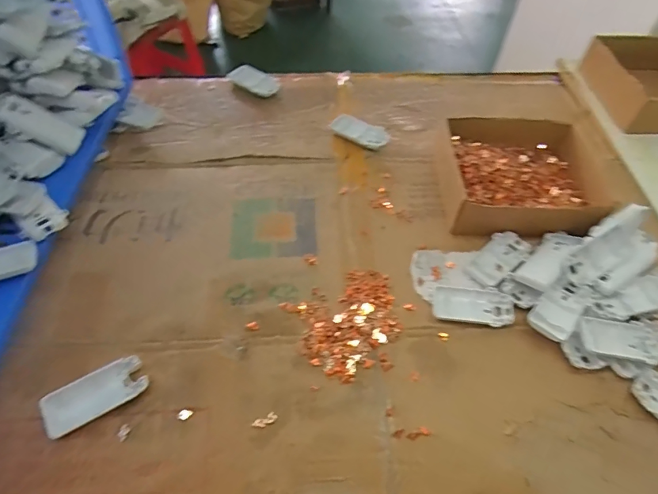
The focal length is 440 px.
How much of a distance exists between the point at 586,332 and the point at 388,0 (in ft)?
6.98

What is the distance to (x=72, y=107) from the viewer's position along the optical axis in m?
0.62

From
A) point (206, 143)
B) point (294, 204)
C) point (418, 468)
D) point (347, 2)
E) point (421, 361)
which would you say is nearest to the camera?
point (418, 468)

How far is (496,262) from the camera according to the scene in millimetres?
571

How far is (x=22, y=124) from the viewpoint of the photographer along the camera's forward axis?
0.59 m

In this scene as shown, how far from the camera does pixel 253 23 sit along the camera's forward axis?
6.573 ft

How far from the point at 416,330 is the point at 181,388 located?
269mm

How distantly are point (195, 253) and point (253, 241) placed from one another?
0.07m

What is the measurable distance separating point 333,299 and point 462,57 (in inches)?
75.27

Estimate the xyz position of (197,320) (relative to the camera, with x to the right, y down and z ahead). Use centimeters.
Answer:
(-15.3, 8.6, 51.7)

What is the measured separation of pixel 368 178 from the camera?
659 mm

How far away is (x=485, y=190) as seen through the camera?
1.987ft

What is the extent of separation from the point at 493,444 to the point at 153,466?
0.34 m

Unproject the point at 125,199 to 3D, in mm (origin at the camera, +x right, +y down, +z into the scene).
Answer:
(-281, -65, 619)

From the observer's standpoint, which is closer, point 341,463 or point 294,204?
point 341,463

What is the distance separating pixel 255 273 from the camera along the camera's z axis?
552mm

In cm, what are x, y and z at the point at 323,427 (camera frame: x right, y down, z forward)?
(-0.6, 18.7, 45.3)

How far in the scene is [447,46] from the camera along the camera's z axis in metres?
2.08

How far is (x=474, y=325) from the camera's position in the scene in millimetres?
515

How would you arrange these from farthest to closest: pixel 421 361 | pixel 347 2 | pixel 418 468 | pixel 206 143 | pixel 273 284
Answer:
pixel 347 2 → pixel 206 143 → pixel 273 284 → pixel 421 361 → pixel 418 468

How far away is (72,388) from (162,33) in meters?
1.31

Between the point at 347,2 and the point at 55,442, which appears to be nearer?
the point at 55,442
